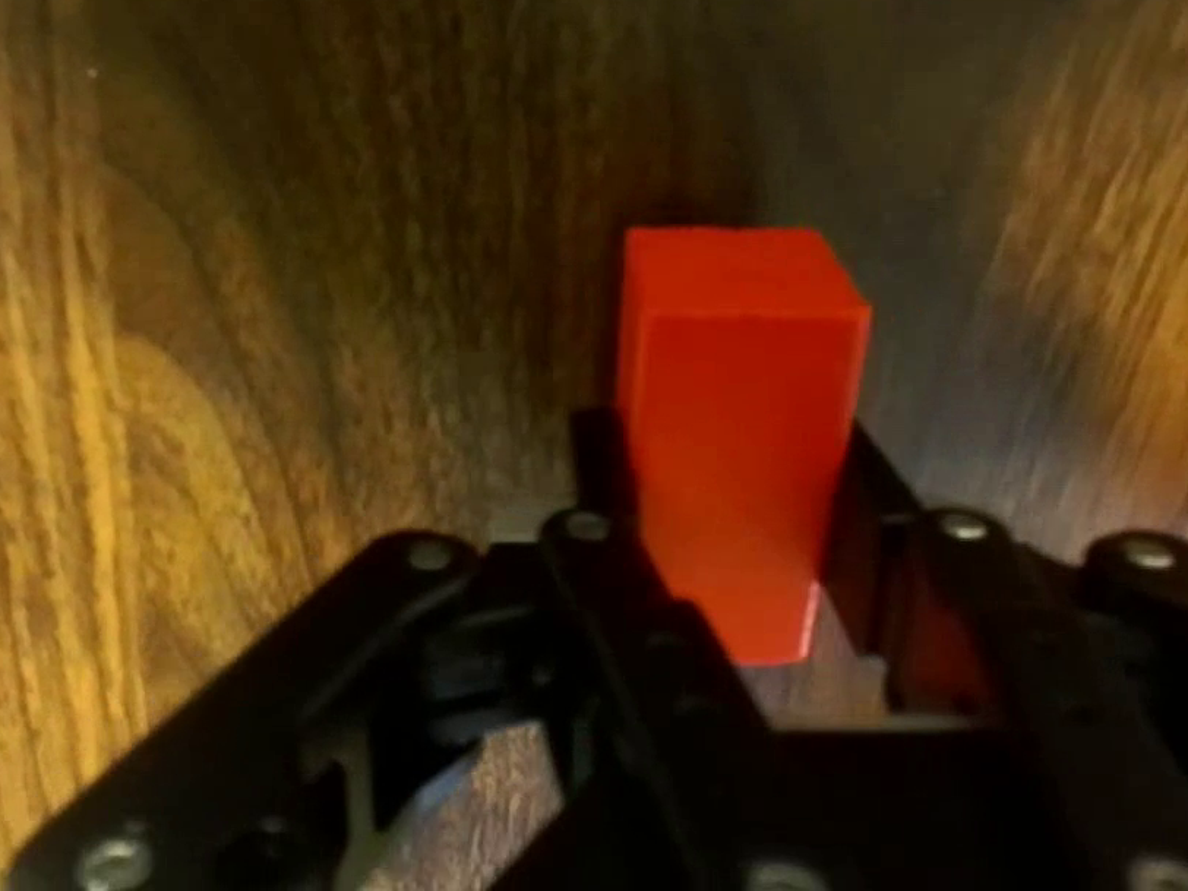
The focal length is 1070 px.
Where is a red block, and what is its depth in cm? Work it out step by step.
Location: (743, 385)
Opposite edges: (620, 438), (845, 452)
Apparent size = sqrt((845 - 620)^2 + (452 - 438)^2) = 225 px
True size: about 3.1 cm
Depth = focal length * true size / apparent size = 1070 * 3.1 / 225 = 14.7 cm
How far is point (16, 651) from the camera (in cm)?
18.5
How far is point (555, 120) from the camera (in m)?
0.15
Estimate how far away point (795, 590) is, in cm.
15.5
